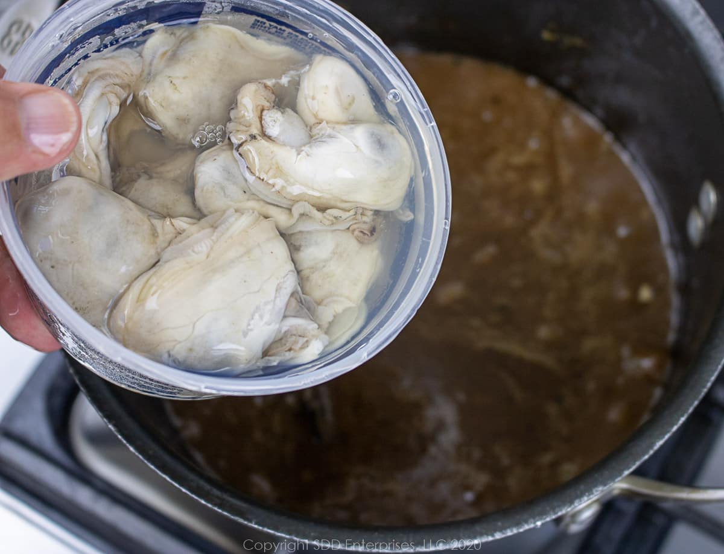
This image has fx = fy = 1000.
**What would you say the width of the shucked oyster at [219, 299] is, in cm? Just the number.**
5

